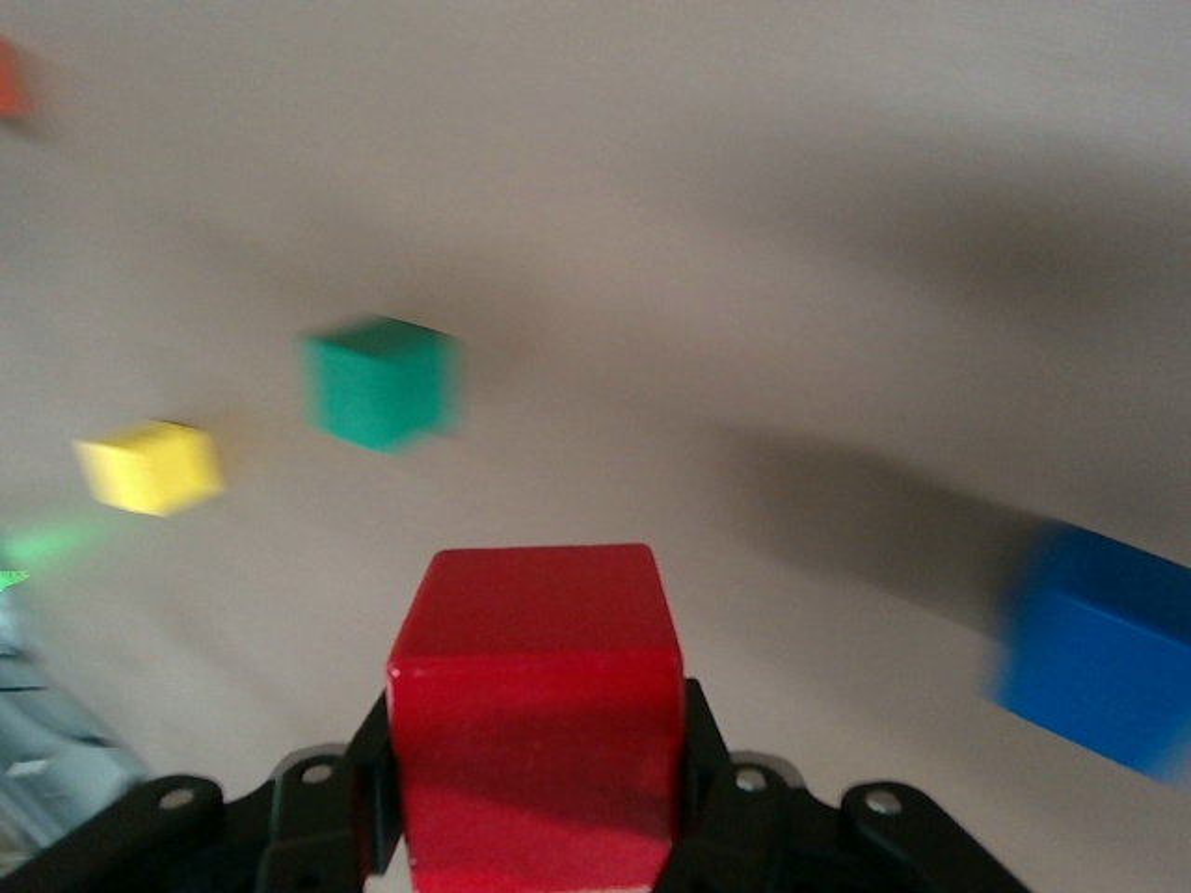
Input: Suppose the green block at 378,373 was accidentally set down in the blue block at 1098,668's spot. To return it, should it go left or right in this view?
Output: Left
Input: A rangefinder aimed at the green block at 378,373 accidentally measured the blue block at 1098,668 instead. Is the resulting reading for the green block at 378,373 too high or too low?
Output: Too low
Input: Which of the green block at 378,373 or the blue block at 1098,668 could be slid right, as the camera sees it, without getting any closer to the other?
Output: The blue block
